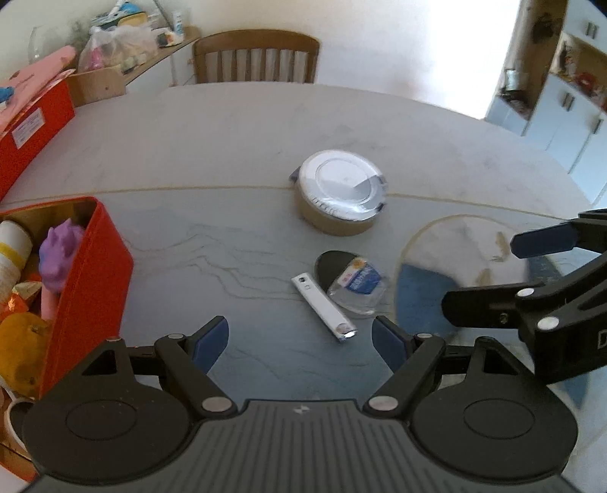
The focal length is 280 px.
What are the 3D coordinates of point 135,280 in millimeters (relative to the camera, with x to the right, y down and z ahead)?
(-125, 21, 189)

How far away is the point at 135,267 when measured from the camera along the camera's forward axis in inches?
7.68

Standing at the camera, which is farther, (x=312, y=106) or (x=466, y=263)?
(x=312, y=106)

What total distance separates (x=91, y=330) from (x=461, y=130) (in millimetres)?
545

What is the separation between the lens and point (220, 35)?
2.458 feet

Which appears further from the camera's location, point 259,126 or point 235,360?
point 259,126

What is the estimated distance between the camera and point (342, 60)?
918 mm

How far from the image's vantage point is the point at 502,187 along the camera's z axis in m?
0.31

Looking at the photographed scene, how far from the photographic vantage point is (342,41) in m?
0.85

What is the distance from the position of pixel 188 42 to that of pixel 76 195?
2.613 feet

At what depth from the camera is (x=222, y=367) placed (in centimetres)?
15.8

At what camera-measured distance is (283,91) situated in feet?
1.36

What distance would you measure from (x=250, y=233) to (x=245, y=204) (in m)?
0.03

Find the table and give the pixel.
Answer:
(228,152)

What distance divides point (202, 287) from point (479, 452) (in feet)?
0.61

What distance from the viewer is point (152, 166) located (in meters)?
0.28

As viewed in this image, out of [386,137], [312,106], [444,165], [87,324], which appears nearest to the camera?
[87,324]

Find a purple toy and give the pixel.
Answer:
(61,254)

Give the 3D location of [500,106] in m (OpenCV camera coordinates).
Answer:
(2.010, -1.469, 2.034)
